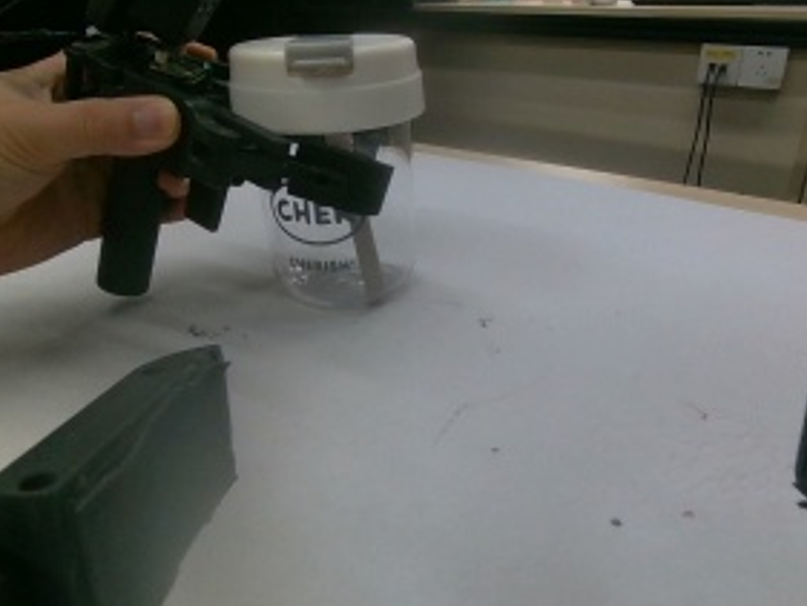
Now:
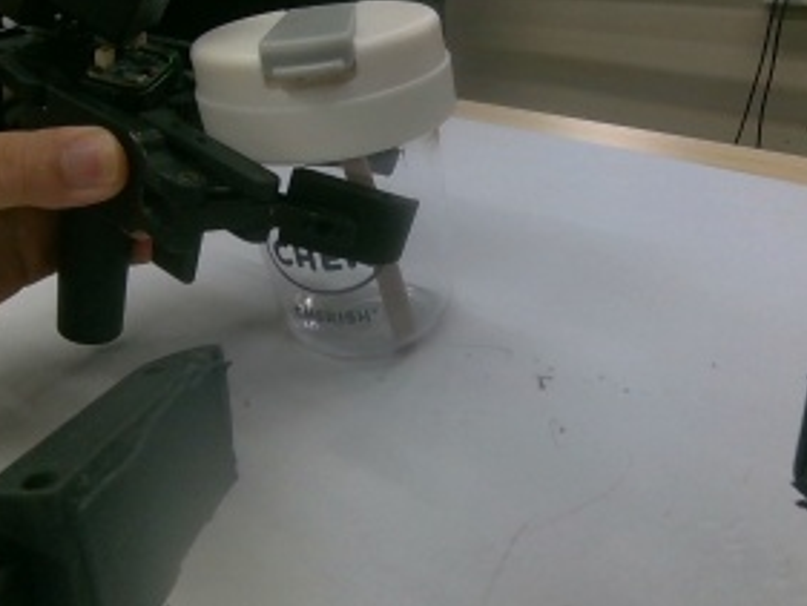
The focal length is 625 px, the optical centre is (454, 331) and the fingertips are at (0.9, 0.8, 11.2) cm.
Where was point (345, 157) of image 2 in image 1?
[340, 131]
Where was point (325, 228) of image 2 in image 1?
[323, 180]
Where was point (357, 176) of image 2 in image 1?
[348, 148]
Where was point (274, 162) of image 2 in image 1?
[286, 134]
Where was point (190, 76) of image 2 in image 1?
[223, 73]
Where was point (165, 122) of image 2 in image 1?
[210, 97]
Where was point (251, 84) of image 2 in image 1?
[276, 72]
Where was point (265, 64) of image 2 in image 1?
[288, 58]
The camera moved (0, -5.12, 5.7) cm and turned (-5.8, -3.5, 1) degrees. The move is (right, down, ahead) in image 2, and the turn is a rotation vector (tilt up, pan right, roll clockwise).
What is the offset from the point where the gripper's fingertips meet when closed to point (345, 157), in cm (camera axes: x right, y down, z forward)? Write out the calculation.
In image 1: (340, 131)
Lens distortion: small
Corrected for the turn = (340, 131) rotated by (5.8, 3.5, -1) degrees = (371, 63)
Disparity in y = 63 − 157 = -94 px
Pixels from centre = 63 − 331 = -268 px
Depth = (focal length × move down − pixels from centre × move ahead) / disparity = (625 × (-5.12) − (-268) × 5.7) / (-94) = (-3200 − (-1527.6)) / (-94) = -1672.4 / (-94) = 17.8 cm
Right of the camera = (x − centre x) × depth / focal length = (345 − 454) × 17.8 / 625 = -3.1 cm
Down from the camera = (y − centre y) × depth / focal length = (157 − 331) × 17.8 / 625 = -5.0 cm
From the fingertips = (right, down, depth) − fingertips = (-3.1, -5.0, 17.8) − (0.9, 0.8, 11.2) = (-4.0, -5.8, 6.6) cm
Between the fingers? no
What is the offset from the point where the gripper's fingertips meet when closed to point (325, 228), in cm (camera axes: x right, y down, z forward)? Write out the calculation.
In image 1: (323, 180)
Lens distortion: small
Corrected for the turn = (323, 180) rotated by (5.8, 3.5, -1) degrees = (356, 115)
Disparity in y = 115 − 228 = -113 px
Pixels from centre = 115 − 331 = -216 px
Depth = (focal length × move down − pixels from centre × move ahead) / disparity = (625 × (-5.12) − (-216) × 5.7) / (-113) = (-3200 − (-1231.2)) / (-113) = -1968.8 / (-113) = 17.4 cm
Right of the camera = (x − centre x) × depth / focal length = (325 − 454) × 17.4 / 625 = -3.6 cm
Down from the camera = (y − centre y) × depth / focal length = (228 − 331) × 17.4 / 625 = -2.9 cm
From the fingertips = (right, down, depth) − fingertips = (-3.6, -2.9, 17.4) − (0.9, 0.8, 11.2) = (-4.5, -3.7, 6.2) cm
Between the fingers? no
